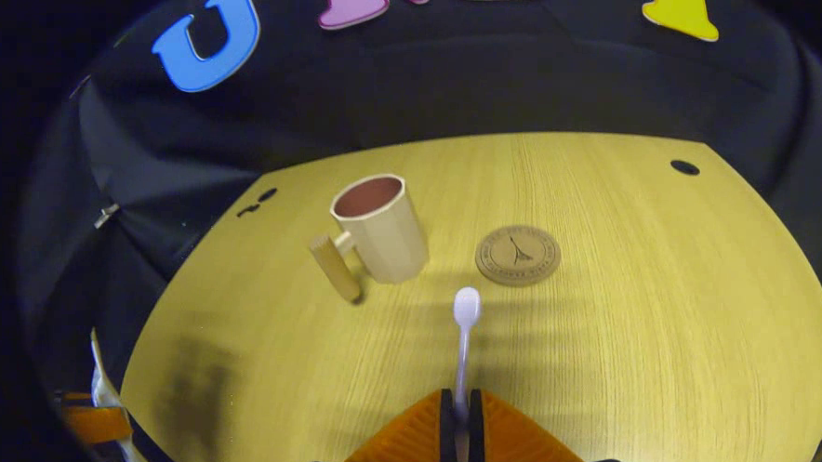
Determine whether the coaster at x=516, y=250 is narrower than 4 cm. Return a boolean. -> false
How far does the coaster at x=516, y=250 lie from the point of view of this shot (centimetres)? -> 30.4 cm
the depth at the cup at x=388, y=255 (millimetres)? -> 273 mm
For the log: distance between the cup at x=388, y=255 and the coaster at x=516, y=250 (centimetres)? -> 13.1 cm
